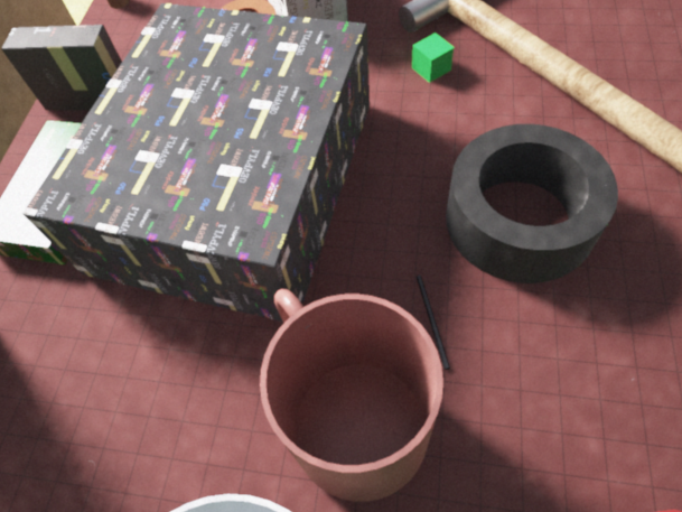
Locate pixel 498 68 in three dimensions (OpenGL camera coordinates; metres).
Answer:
(0.150, 0.179, -0.530)

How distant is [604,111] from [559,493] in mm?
312

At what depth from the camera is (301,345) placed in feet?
1.055

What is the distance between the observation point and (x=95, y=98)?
0.529 m

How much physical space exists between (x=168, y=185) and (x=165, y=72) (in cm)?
11.6

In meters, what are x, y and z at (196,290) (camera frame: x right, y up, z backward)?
(-0.108, -0.026, -0.404)

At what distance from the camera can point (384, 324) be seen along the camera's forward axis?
0.314 metres

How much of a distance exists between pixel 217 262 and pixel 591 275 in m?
0.273

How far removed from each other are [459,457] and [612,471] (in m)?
0.092

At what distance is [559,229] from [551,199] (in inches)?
3.07

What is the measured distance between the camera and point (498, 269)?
40.7 cm

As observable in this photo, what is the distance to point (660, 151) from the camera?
0.449 meters

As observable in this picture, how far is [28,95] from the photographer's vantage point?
0.913 metres

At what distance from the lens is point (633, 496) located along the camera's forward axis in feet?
1.105

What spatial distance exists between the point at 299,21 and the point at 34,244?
0.280 meters

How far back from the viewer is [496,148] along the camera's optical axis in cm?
41.9

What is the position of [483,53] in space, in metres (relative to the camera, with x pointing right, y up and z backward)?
(0.139, 0.198, -0.543)

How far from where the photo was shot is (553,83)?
503 millimetres
